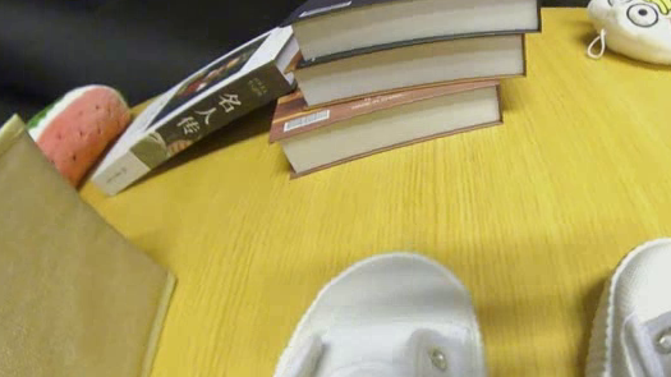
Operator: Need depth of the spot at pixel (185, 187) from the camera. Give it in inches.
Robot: 15.7 in.
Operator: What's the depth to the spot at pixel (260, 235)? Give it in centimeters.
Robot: 29.9 cm.
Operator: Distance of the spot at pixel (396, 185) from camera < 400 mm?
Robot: Yes.
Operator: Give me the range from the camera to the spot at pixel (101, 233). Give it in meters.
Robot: 0.236 m.
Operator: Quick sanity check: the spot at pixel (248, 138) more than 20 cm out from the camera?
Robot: Yes.
